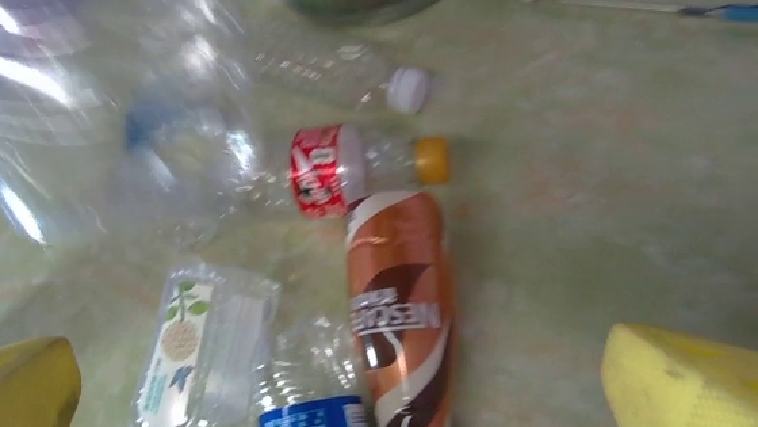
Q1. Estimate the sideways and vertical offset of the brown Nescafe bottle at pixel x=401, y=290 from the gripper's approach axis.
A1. Shift 3 cm right and 10 cm down.

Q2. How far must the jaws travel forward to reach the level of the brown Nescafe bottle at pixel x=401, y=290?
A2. 14 cm.

